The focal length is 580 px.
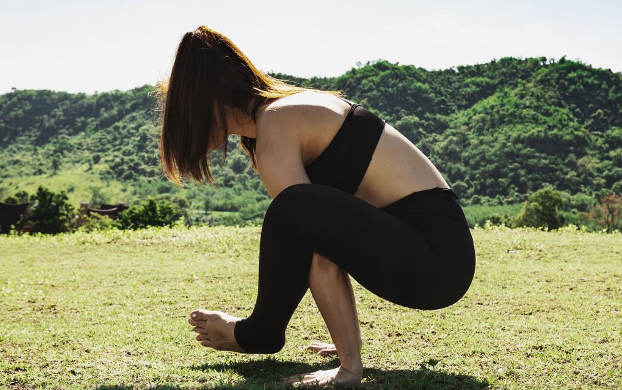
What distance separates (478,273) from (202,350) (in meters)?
3.30

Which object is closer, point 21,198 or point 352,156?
point 352,156

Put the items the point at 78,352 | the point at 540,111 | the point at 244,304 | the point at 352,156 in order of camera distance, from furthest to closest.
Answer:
the point at 540,111 → the point at 244,304 → the point at 78,352 → the point at 352,156

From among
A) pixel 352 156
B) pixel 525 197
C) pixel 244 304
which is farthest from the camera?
pixel 525 197

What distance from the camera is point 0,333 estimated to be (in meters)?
3.47

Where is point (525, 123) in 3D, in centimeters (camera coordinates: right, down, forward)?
(2256, -752, 6012)

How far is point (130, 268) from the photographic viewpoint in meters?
6.40

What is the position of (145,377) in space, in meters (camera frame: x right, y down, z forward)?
(-0.70, 0.77, 2.47)

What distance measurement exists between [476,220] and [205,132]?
3546cm

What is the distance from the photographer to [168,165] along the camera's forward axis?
2676 millimetres

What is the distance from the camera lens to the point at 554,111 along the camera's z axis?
6144cm

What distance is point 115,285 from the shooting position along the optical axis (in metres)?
5.38

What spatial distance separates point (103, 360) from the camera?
2.83 meters

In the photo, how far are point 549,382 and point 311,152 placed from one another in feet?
4.60

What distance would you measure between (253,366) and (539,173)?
178ft

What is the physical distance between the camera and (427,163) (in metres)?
2.51

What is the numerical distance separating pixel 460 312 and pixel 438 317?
0.21 m

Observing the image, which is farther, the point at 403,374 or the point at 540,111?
the point at 540,111

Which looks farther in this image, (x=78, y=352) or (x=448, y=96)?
(x=448, y=96)

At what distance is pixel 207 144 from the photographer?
257cm

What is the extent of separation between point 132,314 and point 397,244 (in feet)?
8.42

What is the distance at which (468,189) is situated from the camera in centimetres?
5034

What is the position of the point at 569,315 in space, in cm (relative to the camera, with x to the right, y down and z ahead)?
(171, 80, 376)
